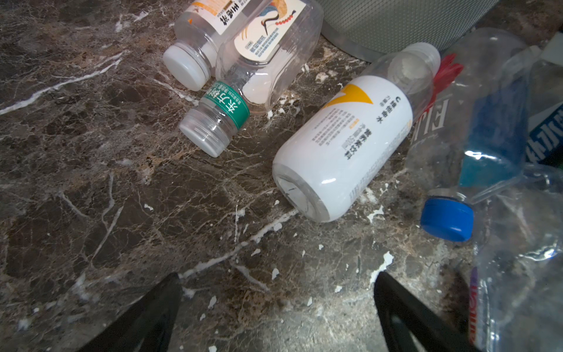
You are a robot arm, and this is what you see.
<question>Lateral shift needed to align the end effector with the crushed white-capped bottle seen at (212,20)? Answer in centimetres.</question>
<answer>left: 5.3 centimetres</answer>
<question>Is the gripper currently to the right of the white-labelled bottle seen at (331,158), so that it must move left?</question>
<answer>no</answer>
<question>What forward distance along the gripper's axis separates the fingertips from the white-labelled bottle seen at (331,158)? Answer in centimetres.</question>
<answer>5.5 centimetres</answer>
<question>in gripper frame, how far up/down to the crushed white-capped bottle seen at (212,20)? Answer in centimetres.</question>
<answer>up: 12.0 centimetres</answer>
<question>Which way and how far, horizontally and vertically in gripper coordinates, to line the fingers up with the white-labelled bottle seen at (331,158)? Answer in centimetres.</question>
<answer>right: 3.7 centimetres; up: 3.7 centimetres</answer>
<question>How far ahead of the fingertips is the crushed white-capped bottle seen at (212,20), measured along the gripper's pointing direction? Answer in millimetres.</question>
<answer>151 millimetres</answer>
